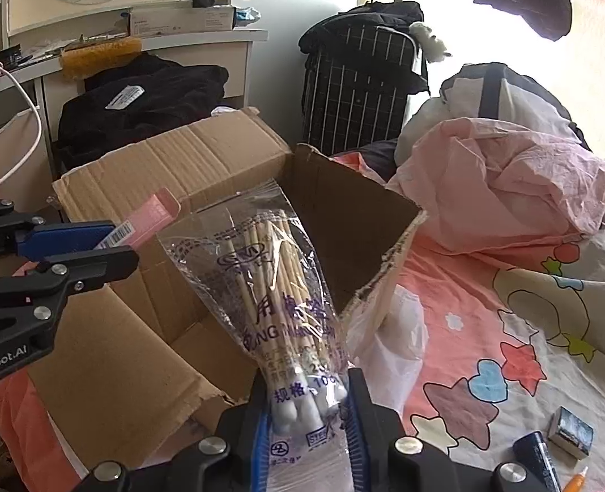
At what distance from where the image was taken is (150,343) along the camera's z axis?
172 millimetres

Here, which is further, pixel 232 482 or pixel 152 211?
pixel 152 211

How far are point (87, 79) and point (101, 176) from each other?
36.7cm

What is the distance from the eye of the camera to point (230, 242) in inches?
5.44

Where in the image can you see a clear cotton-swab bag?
(280, 302)

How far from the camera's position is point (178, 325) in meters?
0.345

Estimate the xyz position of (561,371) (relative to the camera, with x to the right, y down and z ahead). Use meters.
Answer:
(0.357, 0.159, 0.356)

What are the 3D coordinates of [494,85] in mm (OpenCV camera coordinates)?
(347, -310, 526)

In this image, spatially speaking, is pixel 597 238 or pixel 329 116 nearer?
pixel 597 238

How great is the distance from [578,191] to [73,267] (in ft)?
1.993

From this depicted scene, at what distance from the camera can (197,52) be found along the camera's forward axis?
59.1 cm

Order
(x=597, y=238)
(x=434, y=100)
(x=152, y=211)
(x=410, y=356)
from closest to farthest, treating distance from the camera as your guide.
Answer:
(x=152, y=211)
(x=410, y=356)
(x=597, y=238)
(x=434, y=100)

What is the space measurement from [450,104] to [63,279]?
2.276 feet

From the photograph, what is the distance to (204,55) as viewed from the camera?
60.4 centimetres

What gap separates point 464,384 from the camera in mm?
344

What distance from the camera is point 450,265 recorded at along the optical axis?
500 millimetres

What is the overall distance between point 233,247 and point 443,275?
1.367 feet

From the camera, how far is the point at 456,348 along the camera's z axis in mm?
384
